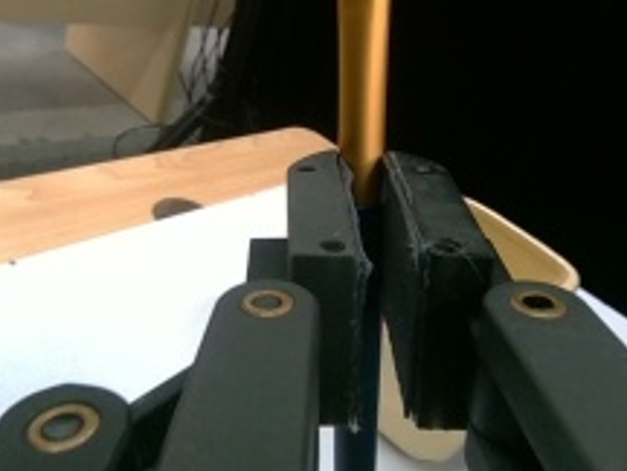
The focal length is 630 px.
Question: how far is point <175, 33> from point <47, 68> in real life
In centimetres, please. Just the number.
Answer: 56.2

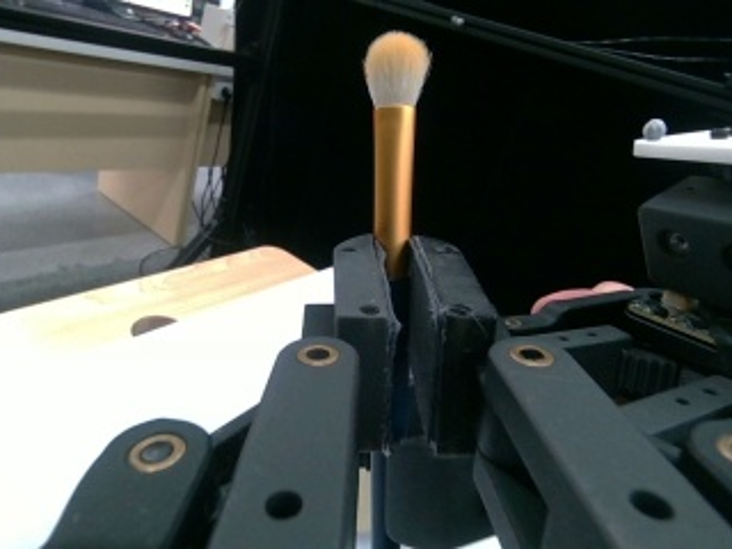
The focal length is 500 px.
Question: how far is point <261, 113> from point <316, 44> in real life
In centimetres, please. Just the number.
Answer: 24.9

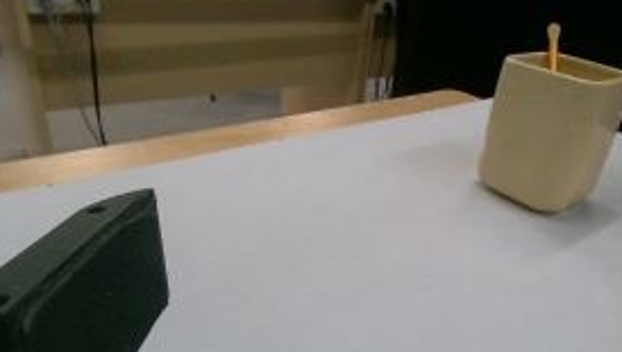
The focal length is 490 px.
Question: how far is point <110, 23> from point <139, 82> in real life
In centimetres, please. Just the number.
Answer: 19.2

